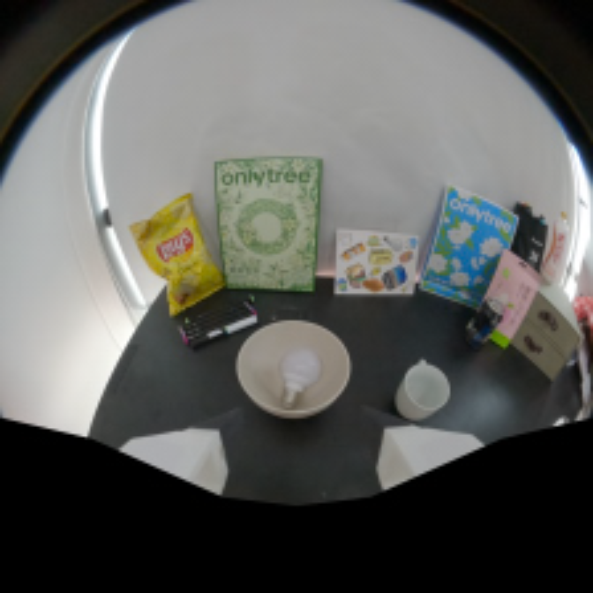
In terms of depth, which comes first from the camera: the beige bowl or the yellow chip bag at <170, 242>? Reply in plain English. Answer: Between the beige bowl and the yellow chip bag at <170, 242>, the one that comes first in depth is the beige bowl.
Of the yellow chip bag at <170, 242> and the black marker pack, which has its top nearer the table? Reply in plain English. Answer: Of the yellow chip bag at <170, 242> and the black marker pack, the black marker pack is less tall.
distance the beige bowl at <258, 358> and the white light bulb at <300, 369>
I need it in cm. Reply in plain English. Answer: The white light bulb at <300, 369> lies at a distance from the beige bowl at <258, 358> of about 6.5 centimeters.
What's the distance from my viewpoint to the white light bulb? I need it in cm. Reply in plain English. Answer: The distance from the camera to the white light bulb is 33.1 centimeters.
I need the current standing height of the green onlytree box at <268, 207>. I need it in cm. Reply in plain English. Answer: In this pose, the height of the green onlytree box at <268, 207> is 27.9 centimeters.
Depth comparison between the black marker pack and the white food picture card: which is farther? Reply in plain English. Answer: Between the white food picture card and the black marker pack, the one that lies farther from the camera is the white food picture card.
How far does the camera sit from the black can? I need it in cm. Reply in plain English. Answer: Judging by eye, the black can is 34.1 centimeters from the camera.
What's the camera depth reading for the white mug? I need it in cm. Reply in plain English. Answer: Looking through the camera, the white mug is about 30.0 centimeters away.
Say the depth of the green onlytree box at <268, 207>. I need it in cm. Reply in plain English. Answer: The camera's distance to the green onlytree box at <268, 207> comes out to 42.3 centimeters.
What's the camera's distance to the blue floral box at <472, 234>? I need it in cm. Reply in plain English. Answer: The depth of the blue floral box at <472, 234> is 39.5 centimeters.
